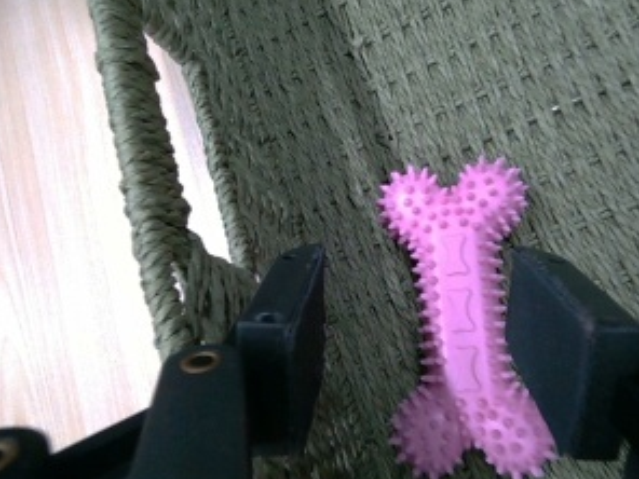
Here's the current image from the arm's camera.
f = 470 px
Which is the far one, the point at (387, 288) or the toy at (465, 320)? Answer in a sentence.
Of the point at (387, 288) and the toy at (465, 320), the more distant from the viewpoint is the point at (387, 288).
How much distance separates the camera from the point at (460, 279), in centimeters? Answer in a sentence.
The camera sees the point at (460, 279) at a depth of 16.5 centimeters.
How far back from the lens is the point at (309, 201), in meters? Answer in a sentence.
The z-distance from the camera to the point at (309, 201) is 0.224 meters.
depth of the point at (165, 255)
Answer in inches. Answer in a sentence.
From where the picture was taken, the point at (165, 255) is about 4.1 inches away.
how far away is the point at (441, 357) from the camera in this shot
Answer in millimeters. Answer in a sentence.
The point at (441, 357) lies at roughly 162 millimeters from the camera.
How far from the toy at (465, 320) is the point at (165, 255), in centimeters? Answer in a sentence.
A string stretched from the point at (165, 255) to the toy at (465, 320) would measure 10.5 centimeters.
